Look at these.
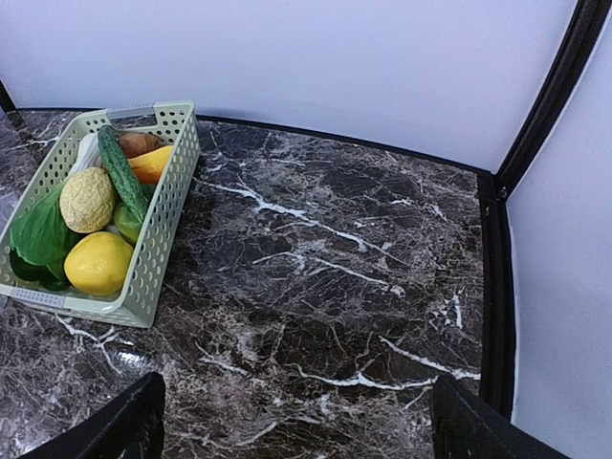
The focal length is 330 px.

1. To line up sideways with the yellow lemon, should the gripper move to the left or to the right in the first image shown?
Left.
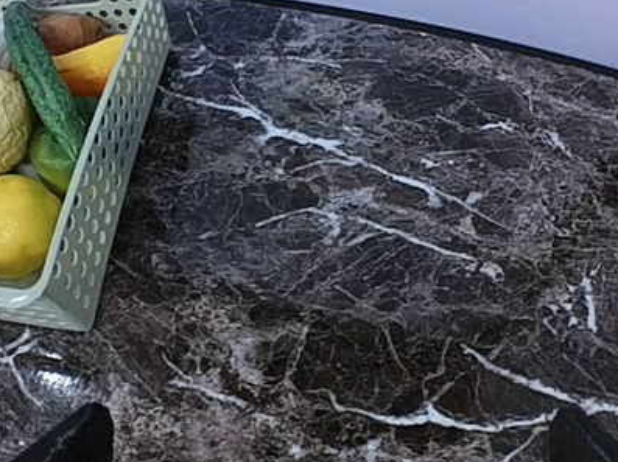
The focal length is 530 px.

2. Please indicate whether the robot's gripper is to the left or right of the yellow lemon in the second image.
Right.
